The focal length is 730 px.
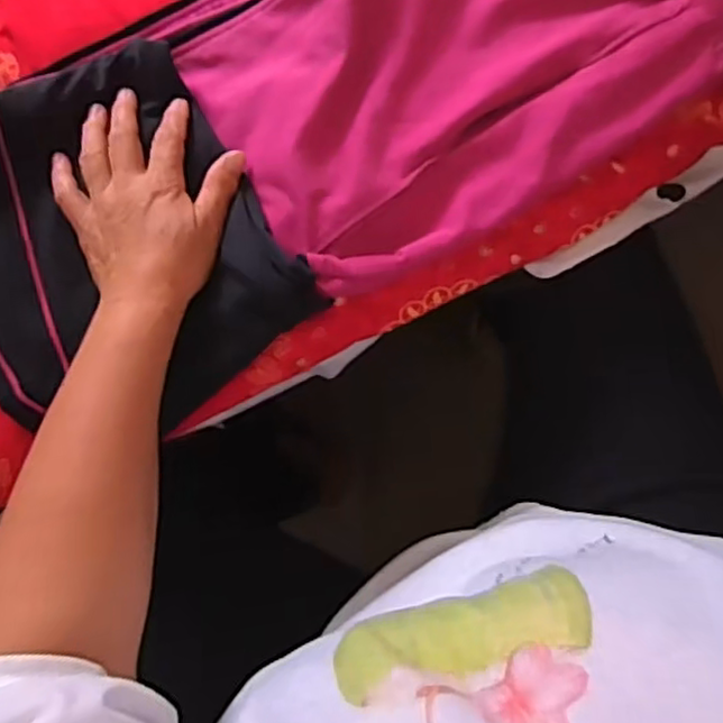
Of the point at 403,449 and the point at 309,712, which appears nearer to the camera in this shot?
the point at 309,712

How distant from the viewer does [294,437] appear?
2.987 feet

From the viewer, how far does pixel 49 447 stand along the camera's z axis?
1.329 feet

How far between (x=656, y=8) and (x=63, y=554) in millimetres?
476

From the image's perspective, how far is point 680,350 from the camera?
0.555 m

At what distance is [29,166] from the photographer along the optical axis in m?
0.480

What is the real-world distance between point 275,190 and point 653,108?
25.2 cm

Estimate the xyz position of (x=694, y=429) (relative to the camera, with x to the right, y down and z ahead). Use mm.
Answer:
(245, 46, 553)

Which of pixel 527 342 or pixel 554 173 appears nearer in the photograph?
pixel 554 173

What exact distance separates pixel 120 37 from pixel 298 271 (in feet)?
0.749

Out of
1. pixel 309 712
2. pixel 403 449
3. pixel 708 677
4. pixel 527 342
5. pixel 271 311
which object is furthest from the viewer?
pixel 403 449

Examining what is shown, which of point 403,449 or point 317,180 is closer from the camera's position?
point 317,180

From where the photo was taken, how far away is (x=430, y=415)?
0.993 metres

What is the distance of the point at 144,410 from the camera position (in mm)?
433

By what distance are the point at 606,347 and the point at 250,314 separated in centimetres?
29.1

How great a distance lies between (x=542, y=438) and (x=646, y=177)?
0.695ft

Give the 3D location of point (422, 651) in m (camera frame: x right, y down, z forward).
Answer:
(0.025, 0.115, 0.323)

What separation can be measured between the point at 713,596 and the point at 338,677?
151 millimetres

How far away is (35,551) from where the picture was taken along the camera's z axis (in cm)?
38.2

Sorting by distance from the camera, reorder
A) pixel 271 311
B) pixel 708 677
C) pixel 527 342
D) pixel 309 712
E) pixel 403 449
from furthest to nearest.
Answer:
1. pixel 403 449
2. pixel 527 342
3. pixel 271 311
4. pixel 309 712
5. pixel 708 677

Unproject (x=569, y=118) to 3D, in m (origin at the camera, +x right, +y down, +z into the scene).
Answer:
(0.134, -0.156, 0.449)

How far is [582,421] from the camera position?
1.906ft

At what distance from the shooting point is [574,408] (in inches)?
22.97
